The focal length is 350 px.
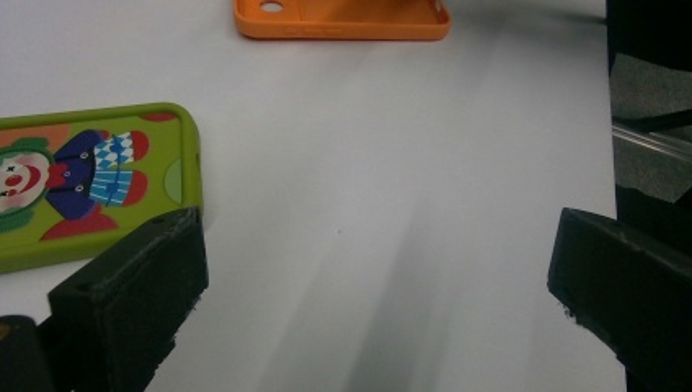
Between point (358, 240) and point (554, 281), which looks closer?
point (554, 281)

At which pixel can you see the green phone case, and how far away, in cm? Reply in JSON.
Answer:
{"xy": [88, 182], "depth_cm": 15.0}

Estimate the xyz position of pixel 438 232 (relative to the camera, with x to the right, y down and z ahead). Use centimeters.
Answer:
(4.4, 1.8, 16.7)

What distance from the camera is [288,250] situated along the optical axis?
0.154m

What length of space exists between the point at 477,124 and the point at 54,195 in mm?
215

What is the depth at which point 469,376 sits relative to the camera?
13.4cm

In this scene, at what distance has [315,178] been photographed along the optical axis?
177 millimetres

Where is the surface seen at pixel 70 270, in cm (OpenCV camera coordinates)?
(-10.8, 3.0, 13.9)

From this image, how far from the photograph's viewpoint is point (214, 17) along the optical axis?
9.57 inches

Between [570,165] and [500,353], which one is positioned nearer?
[500,353]

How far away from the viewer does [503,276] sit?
6.23 inches

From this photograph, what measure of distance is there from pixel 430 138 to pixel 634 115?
1.324 meters

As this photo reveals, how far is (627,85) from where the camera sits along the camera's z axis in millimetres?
1232

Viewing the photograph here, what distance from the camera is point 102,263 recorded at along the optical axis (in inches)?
2.44

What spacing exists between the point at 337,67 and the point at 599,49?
212 millimetres

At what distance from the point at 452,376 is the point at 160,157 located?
15.4 centimetres

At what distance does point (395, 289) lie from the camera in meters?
0.149

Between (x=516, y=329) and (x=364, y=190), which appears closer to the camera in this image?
(x=516, y=329)
